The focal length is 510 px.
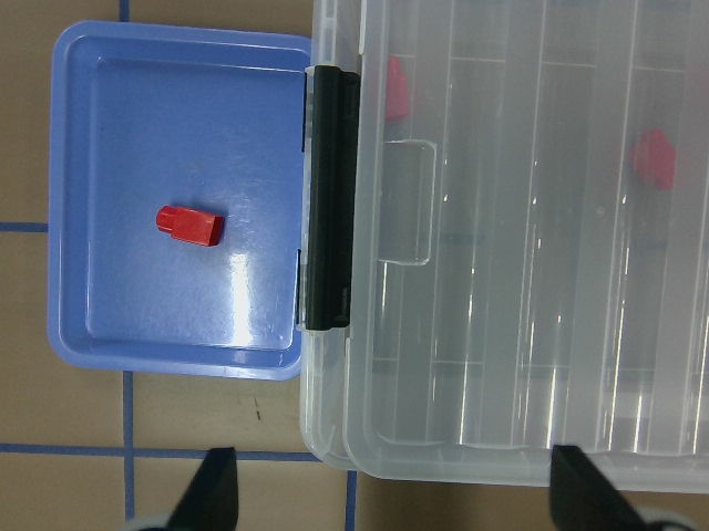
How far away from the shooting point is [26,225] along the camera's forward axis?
0.515m

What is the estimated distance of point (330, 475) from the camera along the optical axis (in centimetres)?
54.2

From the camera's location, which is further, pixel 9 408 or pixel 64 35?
pixel 9 408

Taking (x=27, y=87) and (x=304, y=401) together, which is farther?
(x=27, y=87)

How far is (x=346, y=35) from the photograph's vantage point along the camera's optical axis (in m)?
0.344

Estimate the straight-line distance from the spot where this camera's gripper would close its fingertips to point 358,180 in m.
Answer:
0.222

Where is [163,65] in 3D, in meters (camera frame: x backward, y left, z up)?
(-0.499, 0.191, 0.195)

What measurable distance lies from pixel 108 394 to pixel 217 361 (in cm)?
12.7

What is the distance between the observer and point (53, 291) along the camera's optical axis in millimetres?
495

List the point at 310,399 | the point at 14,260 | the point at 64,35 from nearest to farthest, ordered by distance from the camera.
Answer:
the point at 310,399 < the point at 64,35 < the point at 14,260

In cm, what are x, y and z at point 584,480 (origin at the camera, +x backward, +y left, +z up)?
(-12.4, -5.5, -5.2)

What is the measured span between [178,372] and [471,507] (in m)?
0.337

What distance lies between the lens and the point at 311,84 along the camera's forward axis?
0.341 metres

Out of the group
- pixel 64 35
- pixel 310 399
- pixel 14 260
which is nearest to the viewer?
pixel 310 399

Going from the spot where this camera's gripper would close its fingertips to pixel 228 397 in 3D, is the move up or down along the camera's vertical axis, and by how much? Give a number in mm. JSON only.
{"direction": "down", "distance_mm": 80}

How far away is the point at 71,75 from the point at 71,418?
1.135 ft

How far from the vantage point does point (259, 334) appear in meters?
0.526

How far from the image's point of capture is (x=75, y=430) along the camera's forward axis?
1.759 ft

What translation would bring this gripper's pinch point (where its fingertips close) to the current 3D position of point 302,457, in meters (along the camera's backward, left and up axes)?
(-0.380, 0.071, -0.145)

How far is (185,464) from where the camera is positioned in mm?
541

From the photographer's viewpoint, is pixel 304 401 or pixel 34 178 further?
pixel 34 178

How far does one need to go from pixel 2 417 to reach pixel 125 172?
0.291 meters

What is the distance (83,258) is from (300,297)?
28.1cm

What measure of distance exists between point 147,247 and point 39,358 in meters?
0.165

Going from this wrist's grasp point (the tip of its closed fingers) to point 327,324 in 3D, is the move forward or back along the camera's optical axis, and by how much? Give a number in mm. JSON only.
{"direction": "forward", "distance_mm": 189}

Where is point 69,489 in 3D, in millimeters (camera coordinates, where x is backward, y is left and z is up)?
(-543, 309, -240)

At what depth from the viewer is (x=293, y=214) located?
515 mm
